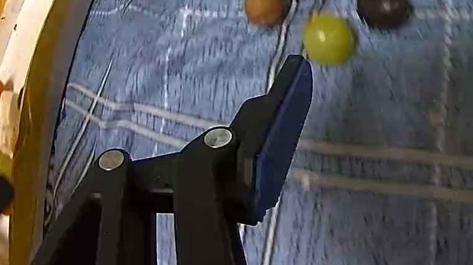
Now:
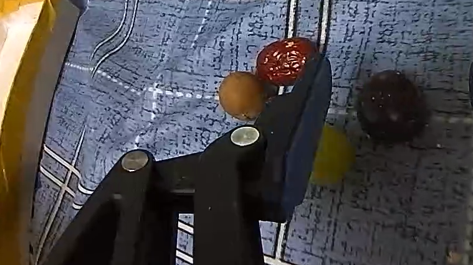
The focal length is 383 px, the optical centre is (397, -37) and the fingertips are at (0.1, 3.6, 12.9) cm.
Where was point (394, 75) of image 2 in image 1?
out of view
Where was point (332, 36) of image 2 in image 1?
out of view
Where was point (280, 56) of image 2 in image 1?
out of view
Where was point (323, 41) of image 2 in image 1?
out of view
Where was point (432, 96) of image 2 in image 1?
out of view
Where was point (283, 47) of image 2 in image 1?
out of view
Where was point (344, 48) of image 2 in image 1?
out of view
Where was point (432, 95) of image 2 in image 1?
out of view
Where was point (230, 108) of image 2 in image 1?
[254, 15]
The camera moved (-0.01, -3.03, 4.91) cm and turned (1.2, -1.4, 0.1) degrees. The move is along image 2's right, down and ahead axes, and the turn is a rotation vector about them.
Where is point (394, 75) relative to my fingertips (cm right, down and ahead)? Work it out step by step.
Same point in image 1: out of view, so can't triangulate
Depth by eye ≈ 13.4 cm
Right of the camera = (x − centre x) × depth ÷ focal length = (394 − 397) × 13.4 ÷ 383 = -0.1 cm
Down from the camera = (y − centre y) × depth ÷ focal length = (75 − (-37)) × 13.4 ÷ 383 = 3.9 cm
Offset = (right, down, depth) − fingertips = (-0.1, 3.9, 13.4) − (0.1, 3.6, 12.9) = (-0.2, 0.3, 0.5) cm
Is that point where the fingertips would close? yes
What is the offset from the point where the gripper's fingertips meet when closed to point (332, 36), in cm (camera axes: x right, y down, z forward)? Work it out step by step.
Same point in image 1: out of view, so can't triangulate
Depth by eye ≈ 17.1 cm
Right of the camera = (x − centre x) × depth ÷ focal length = (332 − 397) × 17.1 ÷ 383 = -2.9 cm
Down from the camera = (y − centre y) × depth ÷ focal length = (36 − (-37)) × 17.1 ÷ 383 = 3.3 cm
Offset = (right, down, depth) − fingertips = (-2.9, 3.3, 17.1) − (0.1, 3.6, 12.9) = (-3.0, -0.3, 4.2) cm
Is that point where the fingertips would close? no
